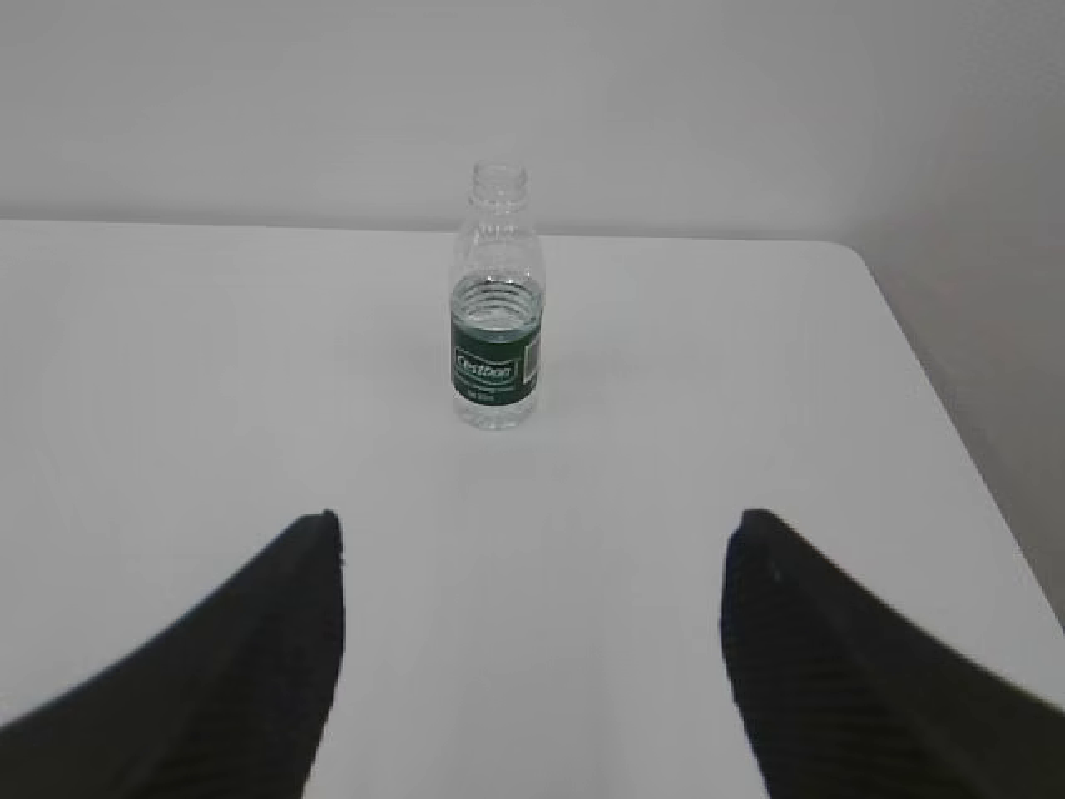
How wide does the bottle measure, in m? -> 0.057 meters
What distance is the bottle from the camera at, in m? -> 0.482 meters
